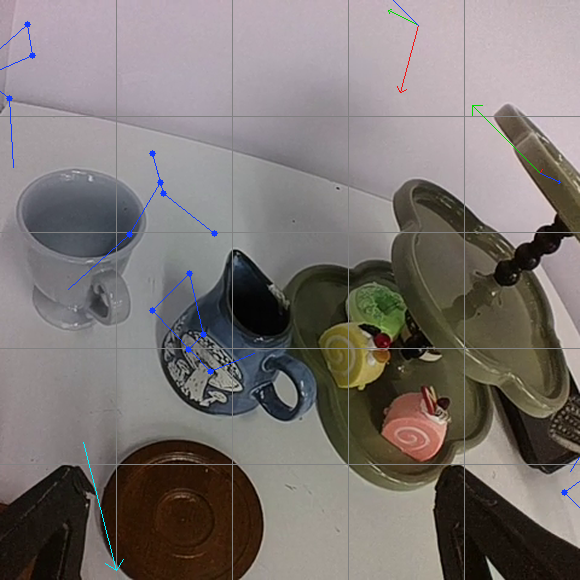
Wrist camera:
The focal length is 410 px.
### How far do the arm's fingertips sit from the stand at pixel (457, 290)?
26.4 cm

